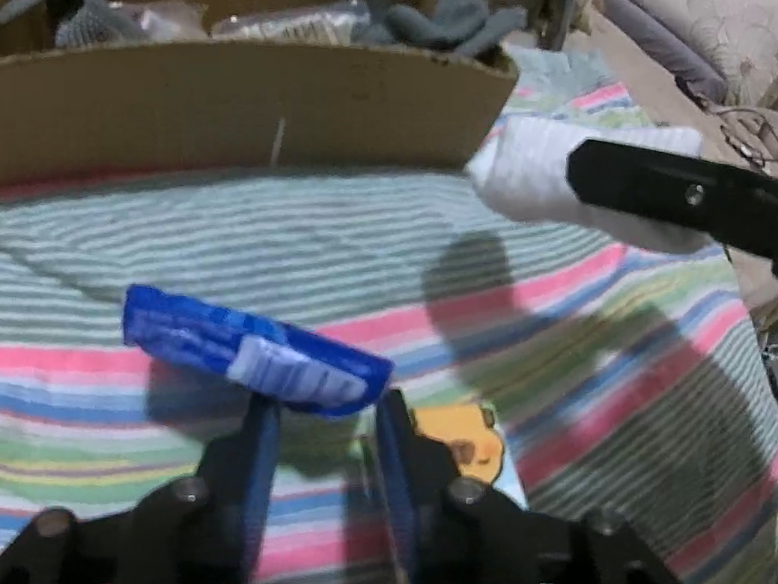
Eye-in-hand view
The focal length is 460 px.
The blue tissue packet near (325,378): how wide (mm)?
Approx. 17 mm

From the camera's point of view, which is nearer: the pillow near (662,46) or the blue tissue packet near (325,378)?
The blue tissue packet

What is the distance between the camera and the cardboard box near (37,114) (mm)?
Approx. 141 mm

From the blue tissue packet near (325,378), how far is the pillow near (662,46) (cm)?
Approx. 131.6 cm

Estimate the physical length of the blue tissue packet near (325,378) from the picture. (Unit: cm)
Approx. 6.8 cm

